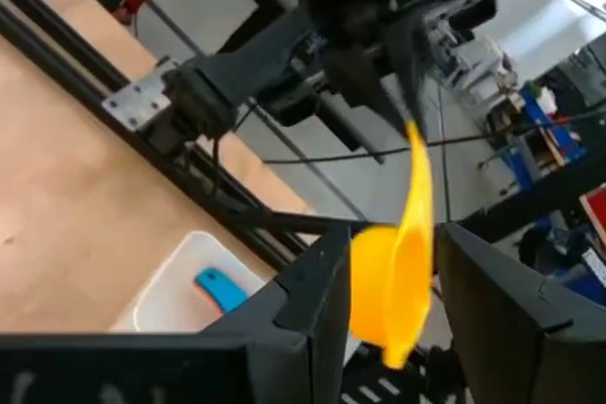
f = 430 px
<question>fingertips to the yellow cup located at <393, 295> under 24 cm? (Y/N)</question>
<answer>Y.</answer>
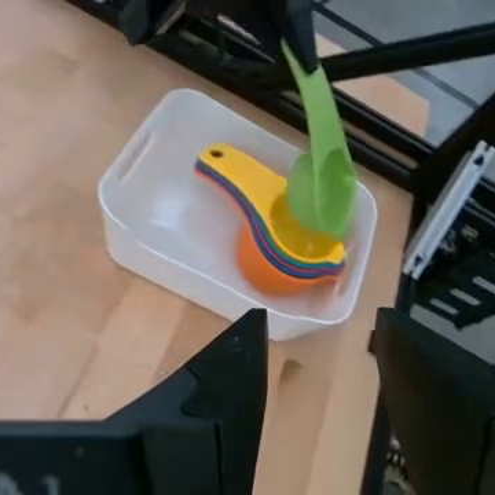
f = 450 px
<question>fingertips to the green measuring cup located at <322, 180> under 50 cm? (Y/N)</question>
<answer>Y.</answer>
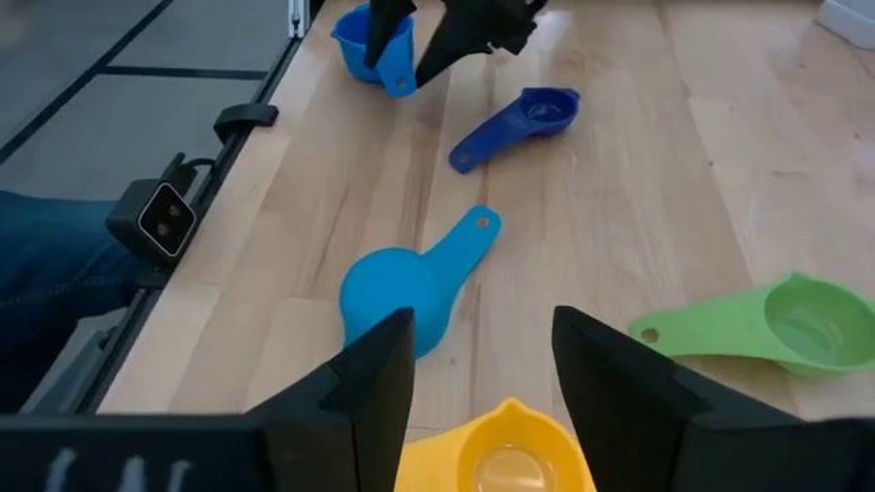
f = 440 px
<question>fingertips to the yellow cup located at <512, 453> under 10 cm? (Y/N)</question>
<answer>N.</answer>
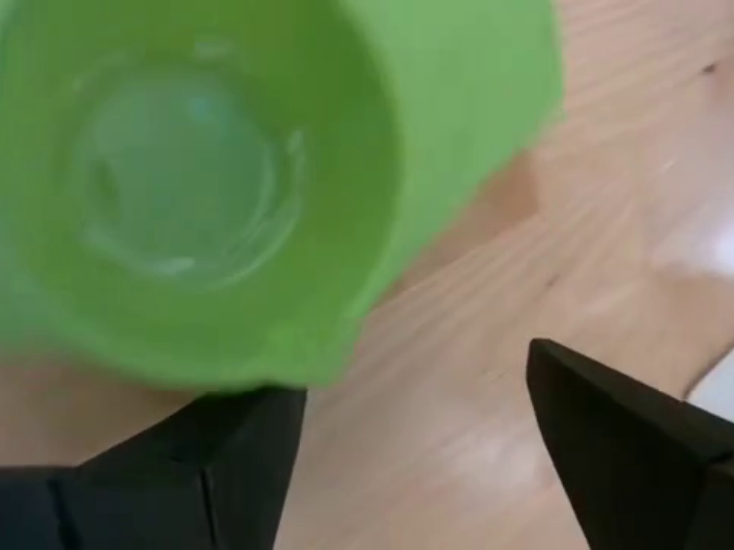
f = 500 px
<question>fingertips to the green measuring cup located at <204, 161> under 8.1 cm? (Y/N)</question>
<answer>Y.</answer>
